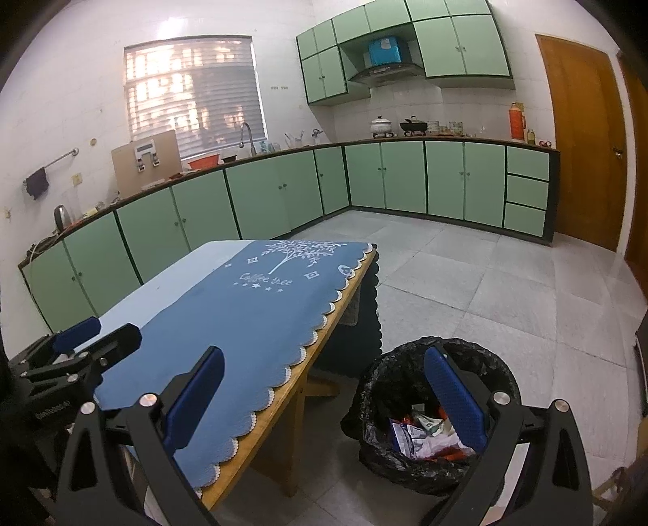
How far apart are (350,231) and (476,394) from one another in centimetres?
216.5

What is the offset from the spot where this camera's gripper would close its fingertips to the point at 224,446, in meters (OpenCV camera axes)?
(-0.103, 0.138, 0.065)

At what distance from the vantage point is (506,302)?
3.318 feet

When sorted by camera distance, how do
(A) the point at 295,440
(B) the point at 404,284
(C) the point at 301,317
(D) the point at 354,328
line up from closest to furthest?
(C) the point at 301,317, (A) the point at 295,440, (D) the point at 354,328, (B) the point at 404,284

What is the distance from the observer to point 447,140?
166.5 cm

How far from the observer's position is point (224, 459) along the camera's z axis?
182 mm

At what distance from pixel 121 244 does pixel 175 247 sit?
425 millimetres

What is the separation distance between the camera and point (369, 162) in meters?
2.330

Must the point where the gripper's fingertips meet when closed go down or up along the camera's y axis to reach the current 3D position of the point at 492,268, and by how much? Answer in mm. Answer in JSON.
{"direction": "up", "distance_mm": 77}

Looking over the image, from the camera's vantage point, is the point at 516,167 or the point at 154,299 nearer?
the point at 154,299

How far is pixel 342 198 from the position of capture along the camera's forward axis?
8.786 ft

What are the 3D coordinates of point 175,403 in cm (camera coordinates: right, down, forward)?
(-5.1, 4.4, 6.6)

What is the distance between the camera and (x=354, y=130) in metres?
2.807

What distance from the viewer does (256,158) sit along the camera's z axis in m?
1.835

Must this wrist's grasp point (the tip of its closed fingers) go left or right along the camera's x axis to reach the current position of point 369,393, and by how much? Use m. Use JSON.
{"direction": "right", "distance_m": 0.090}

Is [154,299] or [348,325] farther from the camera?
[348,325]

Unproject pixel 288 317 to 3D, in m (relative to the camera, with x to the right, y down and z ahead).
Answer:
(-0.053, 0.064, 0.369)

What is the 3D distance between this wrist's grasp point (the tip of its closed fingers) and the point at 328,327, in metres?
0.232

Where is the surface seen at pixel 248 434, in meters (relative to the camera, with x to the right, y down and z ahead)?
(-0.080, 0.167, 0.214)

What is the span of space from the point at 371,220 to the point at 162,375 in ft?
7.540

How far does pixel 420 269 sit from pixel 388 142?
1390 millimetres

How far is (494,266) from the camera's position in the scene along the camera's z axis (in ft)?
4.266

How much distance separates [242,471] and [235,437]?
3.9 centimetres

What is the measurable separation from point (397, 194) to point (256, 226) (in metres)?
1.378

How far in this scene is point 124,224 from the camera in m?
1.242

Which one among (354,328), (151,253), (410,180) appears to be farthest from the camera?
(410,180)

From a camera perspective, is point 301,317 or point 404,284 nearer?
point 301,317
